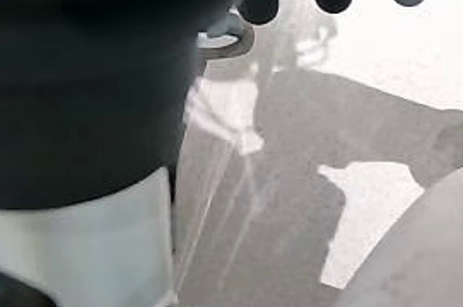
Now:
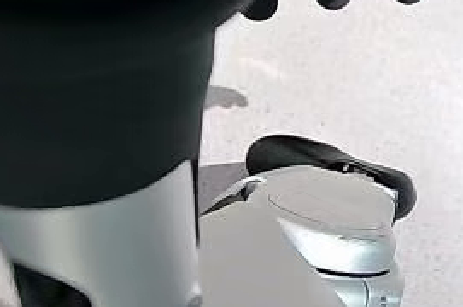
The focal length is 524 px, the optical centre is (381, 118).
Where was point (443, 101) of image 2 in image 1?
out of view
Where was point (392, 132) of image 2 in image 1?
out of view
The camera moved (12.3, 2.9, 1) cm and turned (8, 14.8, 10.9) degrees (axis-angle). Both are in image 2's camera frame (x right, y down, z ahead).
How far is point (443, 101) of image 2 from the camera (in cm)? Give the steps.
Same point in image 1: out of view, so can't triangulate
Depth by eye ≈ 63.7 cm
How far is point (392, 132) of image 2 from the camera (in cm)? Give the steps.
Same point in image 1: out of view, so can't triangulate
Depth by eye ≈ 64.0 cm
